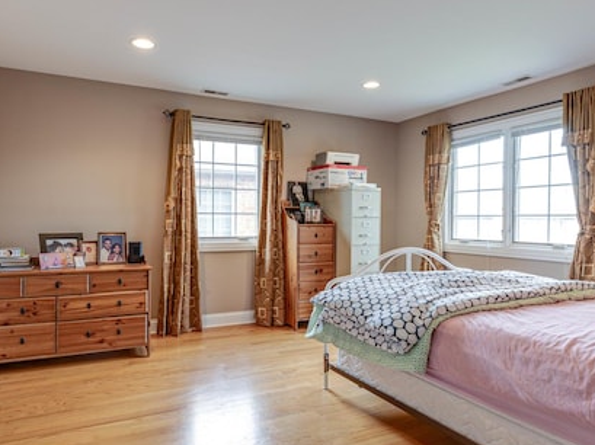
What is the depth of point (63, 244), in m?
3.701
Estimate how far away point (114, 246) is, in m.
3.891
